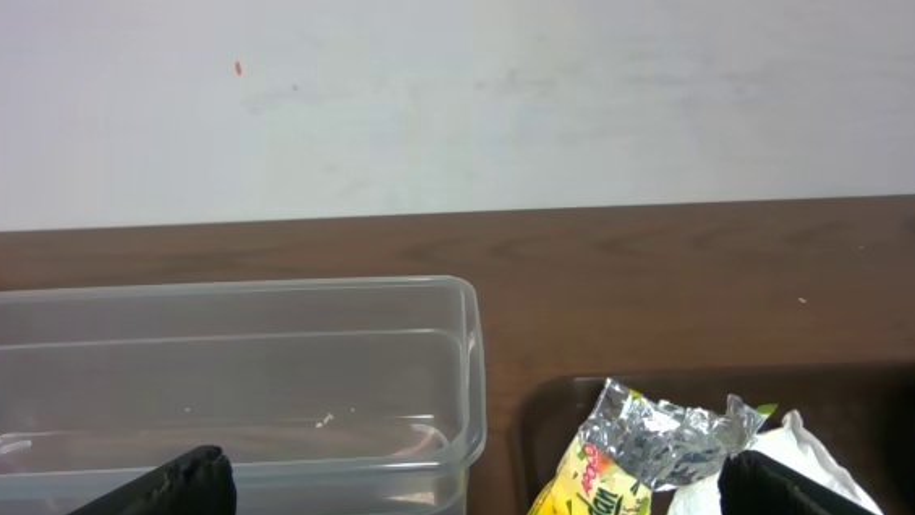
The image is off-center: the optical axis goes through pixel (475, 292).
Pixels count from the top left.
How would the fingertips need to move, in centimetres along the camera axes x right, y up, z backward, to reach the silver foil wrapper? Give x, y, z. [10.7, -4.9, -19.4]
